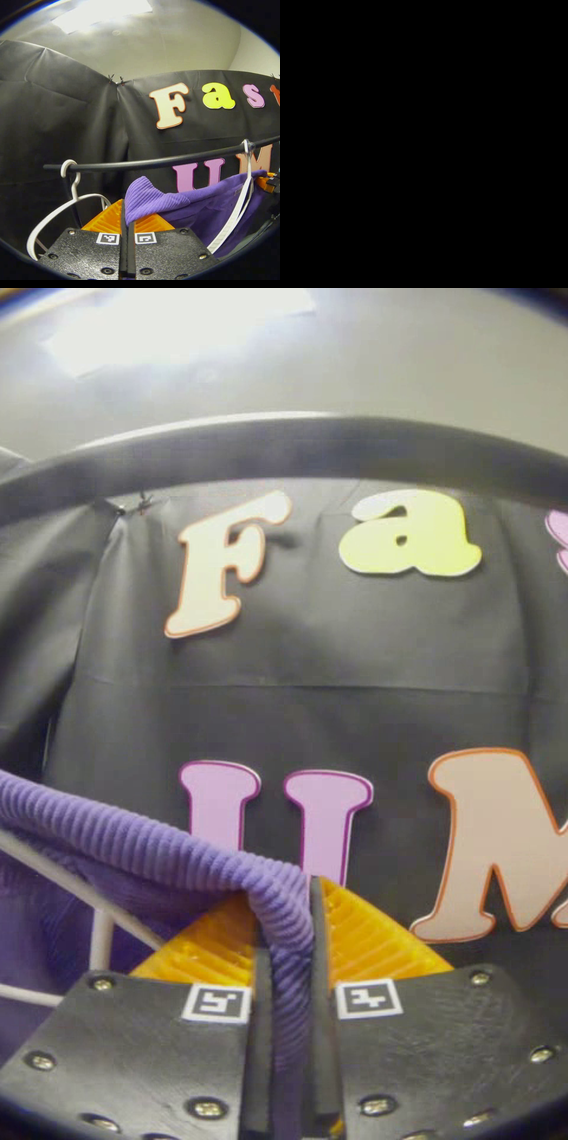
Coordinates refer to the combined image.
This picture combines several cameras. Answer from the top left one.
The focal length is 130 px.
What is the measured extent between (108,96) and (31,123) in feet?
1.898

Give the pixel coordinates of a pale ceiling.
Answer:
(151, 38)

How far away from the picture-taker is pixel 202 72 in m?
0.725

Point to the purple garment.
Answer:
(202, 205)

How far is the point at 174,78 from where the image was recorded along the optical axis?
79.6cm

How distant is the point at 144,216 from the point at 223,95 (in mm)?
871

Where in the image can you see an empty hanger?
(59, 209)

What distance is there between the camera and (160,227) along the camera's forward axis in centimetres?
7.7

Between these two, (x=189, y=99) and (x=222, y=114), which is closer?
(x=222, y=114)

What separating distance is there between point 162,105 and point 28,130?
0.737 metres

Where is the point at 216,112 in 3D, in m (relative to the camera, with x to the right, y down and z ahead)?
(0.473, -0.188, 0.645)

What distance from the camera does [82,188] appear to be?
417 mm

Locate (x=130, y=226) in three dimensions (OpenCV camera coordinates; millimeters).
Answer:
(-5, 79, 78)

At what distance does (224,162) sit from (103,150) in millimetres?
680

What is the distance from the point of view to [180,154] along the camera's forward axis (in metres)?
0.686

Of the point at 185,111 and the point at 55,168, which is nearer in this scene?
the point at 55,168

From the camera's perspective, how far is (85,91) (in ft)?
1.876

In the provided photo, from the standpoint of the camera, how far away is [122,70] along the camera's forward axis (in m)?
0.994

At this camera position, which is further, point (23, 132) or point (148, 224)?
point (23, 132)

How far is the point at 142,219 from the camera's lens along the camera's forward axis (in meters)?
0.095
